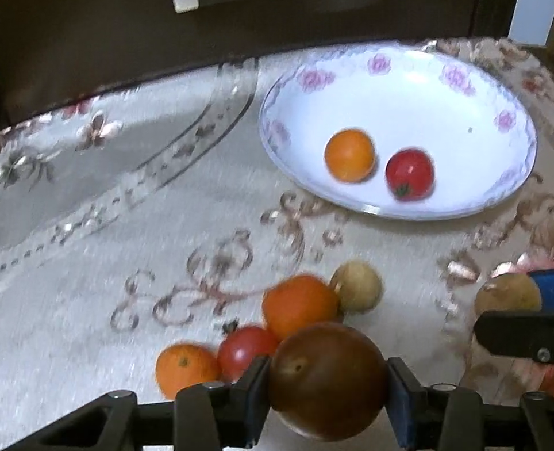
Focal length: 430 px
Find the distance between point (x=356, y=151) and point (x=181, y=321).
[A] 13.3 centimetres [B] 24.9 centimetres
A
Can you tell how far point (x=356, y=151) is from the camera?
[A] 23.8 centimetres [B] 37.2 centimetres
A
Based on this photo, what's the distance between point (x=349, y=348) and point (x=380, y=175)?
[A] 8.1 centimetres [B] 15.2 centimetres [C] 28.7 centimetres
B
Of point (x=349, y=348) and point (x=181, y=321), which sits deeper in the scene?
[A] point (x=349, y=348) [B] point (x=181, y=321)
B
